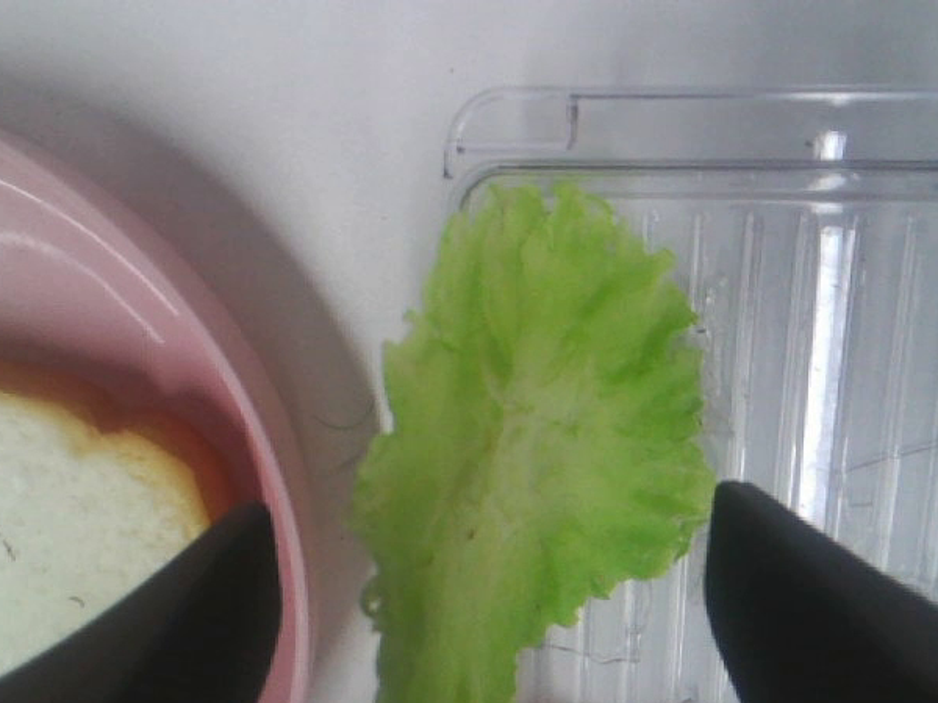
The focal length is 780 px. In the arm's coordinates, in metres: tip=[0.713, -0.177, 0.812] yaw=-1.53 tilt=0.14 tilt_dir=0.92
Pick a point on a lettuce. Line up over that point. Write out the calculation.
Lettuce: pixel (538, 475)
Spot straight below the gripper: (487, 499)
Error right in the picture ≈ 0.010 m
Error up in the picture ≈ -0.009 m (as if seen from straight overhead; perspective puts the point's pixel above the landing spot)
Picture right, in the arm's axes = (cos(yaw), sin(yaw)) = (cos(-1.53), sin(-1.53)) = (0.041, -0.999)
Picture up, in the arm's axes = (-sin(yaw), cos(yaw)) = (0.999, 0.041)
Move = error right · picture right + error up · picture up = 0.010 · (0.041, -0.999) + (-0.009) · (0.999, 0.041) = (-0.009, -0.010) m
Goal = tip + move = (0.713, -0.177) + (-0.009, -0.010) = (0.704, -0.187) m
Length of the move = √((-0.009)² + (-0.010)²) = 0.013 m
Lined up already (within 0.02 m)? 0.013 < 0.02, so yes
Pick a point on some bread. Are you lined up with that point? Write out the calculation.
Bread: pixel (94, 491)
Spot straight below the gripper: (487, 499)
Error right in the picture ≈ -0.087 m
Error up in the picture ≈ -0.015 m
Picture right, in the arm's axes = (cos(yaw), sin(yaw)) = (cos(-1.53), sin(-1.53)) = (0.041, -0.999)
Picture up, in the arm's axes = (-sin(yaw), cos(yaw)) = (0.999, 0.041)
Move = error right · picture right + error up · picture up = -0.087 · (0.041, -0.999) + (-0.015) · (0.999, 0.041) = (-0.019, 0.086) m
Goal = tip + move = (0.713, -0.177) + (-0.019, 0.086) = (0.694, -0.091) m
Length of the move = √((-0.019)² + 0.086²) = 0.088 m
Lined up (within 0.02 m)? 0.088 ≥ 0.02, so no
